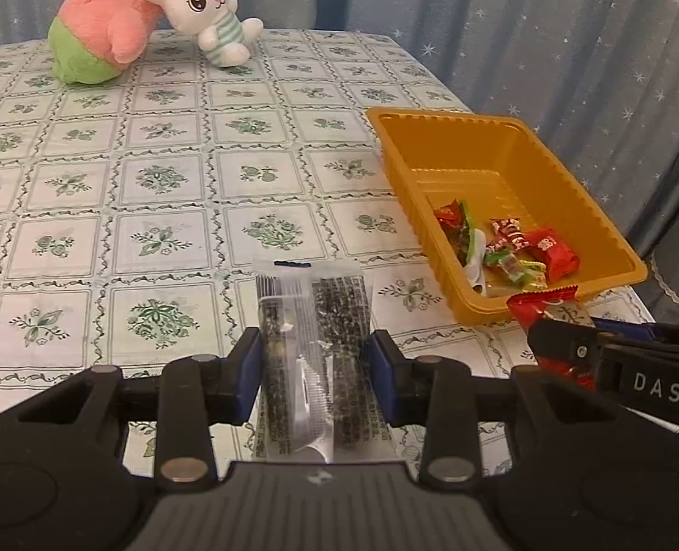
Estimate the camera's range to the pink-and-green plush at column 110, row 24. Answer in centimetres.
46.0 centimeters
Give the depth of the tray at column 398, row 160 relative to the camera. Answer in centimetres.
40.8 centimeters
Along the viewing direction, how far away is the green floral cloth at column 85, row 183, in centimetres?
40.4 centimeters
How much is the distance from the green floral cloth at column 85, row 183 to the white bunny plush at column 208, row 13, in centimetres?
31.1 centimeters
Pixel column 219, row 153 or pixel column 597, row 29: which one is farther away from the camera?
pixel column 597, row 29
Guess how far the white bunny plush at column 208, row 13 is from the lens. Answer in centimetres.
53.7 centimeters
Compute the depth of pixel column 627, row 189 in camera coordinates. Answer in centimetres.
116.0 centimeters
